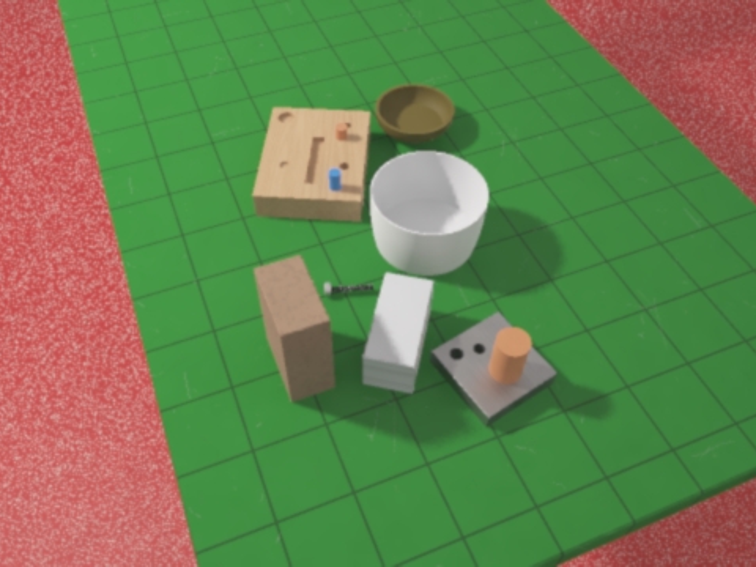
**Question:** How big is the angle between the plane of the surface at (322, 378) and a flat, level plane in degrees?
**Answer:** 90 deg

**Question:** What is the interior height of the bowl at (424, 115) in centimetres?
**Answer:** 2 cm

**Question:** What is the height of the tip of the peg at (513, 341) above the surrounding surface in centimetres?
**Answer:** 4 cm

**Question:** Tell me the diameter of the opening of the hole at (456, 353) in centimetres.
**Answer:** 1 cm

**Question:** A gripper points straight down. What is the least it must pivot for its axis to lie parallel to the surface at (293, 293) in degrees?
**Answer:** 90 deg

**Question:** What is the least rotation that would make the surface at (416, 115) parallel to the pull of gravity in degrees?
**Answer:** 90 deg

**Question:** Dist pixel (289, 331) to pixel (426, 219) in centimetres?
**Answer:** 23 cm

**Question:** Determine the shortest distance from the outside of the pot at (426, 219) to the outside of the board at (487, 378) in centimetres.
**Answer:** 6 cm

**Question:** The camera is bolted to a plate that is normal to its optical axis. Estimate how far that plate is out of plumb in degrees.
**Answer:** 52 deg

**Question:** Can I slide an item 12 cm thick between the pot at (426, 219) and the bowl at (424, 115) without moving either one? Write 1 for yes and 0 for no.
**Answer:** 0

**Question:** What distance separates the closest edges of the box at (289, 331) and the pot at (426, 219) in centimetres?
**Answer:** 9 cm

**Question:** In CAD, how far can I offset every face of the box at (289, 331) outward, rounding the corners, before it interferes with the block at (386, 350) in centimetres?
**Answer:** 2 cm

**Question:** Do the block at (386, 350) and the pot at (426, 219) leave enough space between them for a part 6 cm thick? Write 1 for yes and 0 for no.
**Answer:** 0

